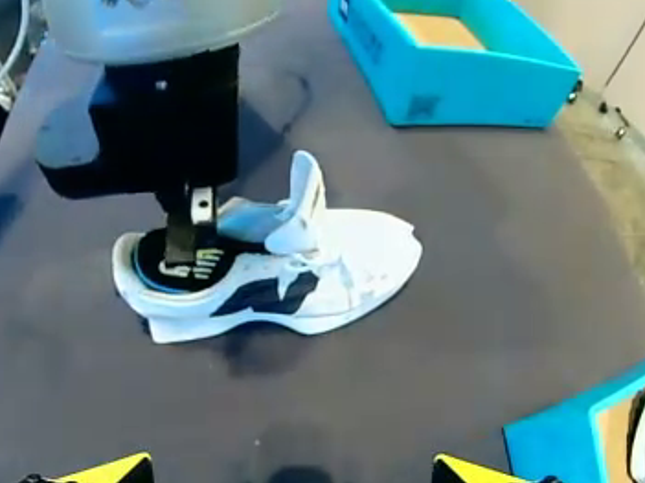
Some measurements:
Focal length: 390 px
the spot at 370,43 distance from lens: 0.53 m
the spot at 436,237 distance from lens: 0.44 m
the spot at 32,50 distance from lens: 1.65 m
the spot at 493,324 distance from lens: 0.40 m
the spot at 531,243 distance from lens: 0.45 m
